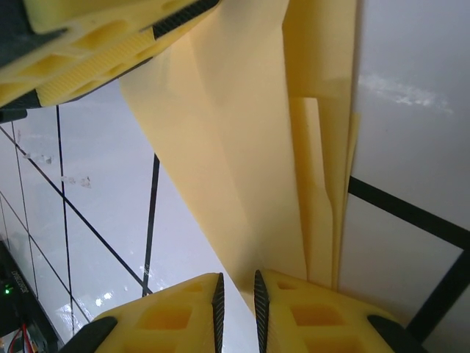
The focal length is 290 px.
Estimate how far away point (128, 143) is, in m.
0.130
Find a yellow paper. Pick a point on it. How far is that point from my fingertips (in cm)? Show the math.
Where the fingertips would meet: pixel (241, 286), depth ≈ 9.3 cm
Yellow paper: pixel (208, 102), depth ≈ 9.2 cm
Ahead = object depth - fingertip depth = 9.2 - 9.3 = -0.1 cm
Right of the fingertips ≈ -1.1 cm
Down from the fingertips ≈ -5.9 cm
Straight-line distance = √(ahead² + right² + down²) = √((-0.1)² + (-1.1)² + (-5.9)²) = 6.0 cm
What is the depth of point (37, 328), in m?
0.336
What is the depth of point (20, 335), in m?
0.365
